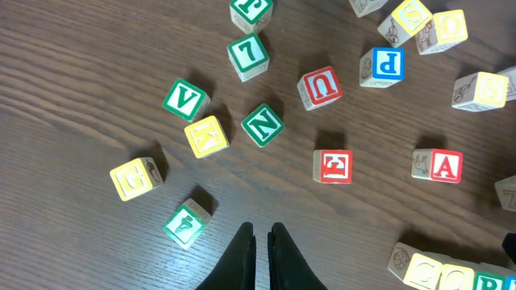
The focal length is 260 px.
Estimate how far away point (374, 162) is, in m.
0.269
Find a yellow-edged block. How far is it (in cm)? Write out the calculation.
Pixel: (205, 133)
Edge pixels: (190, 144), (222, 130)
Size in pixels = sqrt((222 - 190)^2 + (144 - 130)^2) = 35 px
True size: about 3.1 cm
Depth = focal length * true size / size in pixels = 260 * 3.1 / 35 = 23.0 cm
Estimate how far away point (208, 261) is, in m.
0.261
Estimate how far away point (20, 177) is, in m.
0.257
